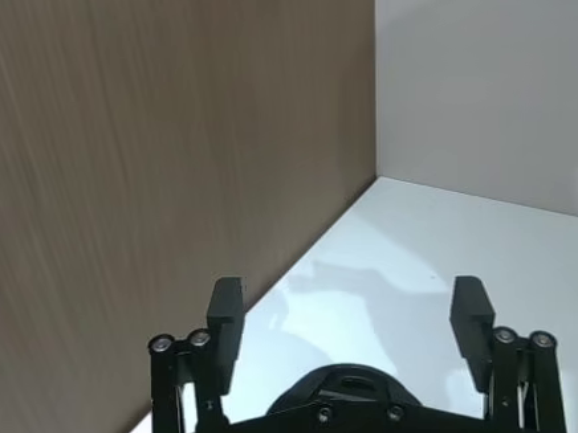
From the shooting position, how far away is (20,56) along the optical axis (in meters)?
0.255

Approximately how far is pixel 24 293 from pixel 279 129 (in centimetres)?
24.6

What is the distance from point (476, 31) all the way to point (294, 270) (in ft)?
1.022

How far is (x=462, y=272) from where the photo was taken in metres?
0.509

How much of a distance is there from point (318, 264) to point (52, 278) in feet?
0.950

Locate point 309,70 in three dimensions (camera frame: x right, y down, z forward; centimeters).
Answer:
(1.9, -13.6, 47.8)

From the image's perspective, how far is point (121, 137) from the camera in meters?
0.318

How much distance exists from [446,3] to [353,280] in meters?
0.301

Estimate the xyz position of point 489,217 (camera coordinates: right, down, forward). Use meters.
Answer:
(0.230, 0.001, 0.583)

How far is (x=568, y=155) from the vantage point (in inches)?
21.25

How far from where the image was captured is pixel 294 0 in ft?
1.413

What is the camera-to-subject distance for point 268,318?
48.0 cm

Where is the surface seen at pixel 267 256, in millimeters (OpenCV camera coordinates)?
(-20, 37, 497)

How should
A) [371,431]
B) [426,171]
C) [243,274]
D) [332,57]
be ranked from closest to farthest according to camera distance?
[371,431] < [243,274] < [332,57] < [426,171]

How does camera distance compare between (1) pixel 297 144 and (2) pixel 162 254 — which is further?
(1) pixel 297 144

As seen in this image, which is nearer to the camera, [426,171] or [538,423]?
[538,423]

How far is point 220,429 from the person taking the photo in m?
0.115

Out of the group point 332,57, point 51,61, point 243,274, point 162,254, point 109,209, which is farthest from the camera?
point 332,57

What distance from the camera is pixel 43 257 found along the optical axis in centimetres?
29.2

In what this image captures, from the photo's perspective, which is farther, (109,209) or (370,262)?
(370,262)

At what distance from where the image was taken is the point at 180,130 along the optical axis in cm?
35.8

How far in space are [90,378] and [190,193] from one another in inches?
5.34

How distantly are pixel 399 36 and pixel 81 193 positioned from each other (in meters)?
0.399
